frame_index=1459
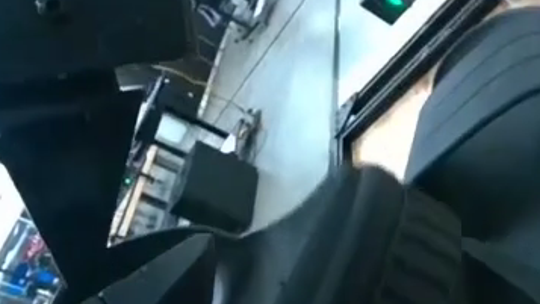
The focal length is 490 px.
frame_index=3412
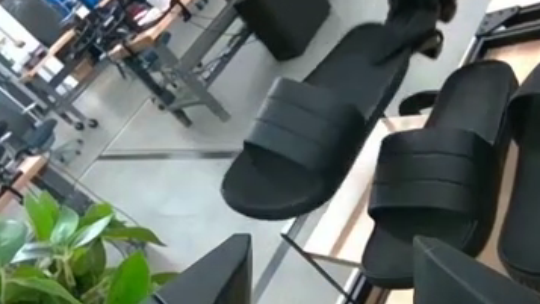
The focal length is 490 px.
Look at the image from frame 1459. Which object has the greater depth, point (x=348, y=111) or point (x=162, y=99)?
Point (x=162, y=99) is the more distant one.
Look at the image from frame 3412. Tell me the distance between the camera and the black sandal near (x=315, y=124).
That's 1.2 ft.
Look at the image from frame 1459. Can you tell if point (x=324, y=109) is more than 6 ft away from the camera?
Yes.
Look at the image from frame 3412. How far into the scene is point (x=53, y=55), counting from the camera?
Estimated at 13.4 ft.
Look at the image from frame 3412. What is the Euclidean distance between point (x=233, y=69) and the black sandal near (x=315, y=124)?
Roughly 12.9 ft in a straight line.
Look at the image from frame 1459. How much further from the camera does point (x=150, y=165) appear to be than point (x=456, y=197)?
Approximately 12.8 ft.
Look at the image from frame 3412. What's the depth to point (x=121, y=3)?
Close to 12.3 ft.
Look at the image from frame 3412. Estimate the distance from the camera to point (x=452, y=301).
Approximately 0.3 ft.
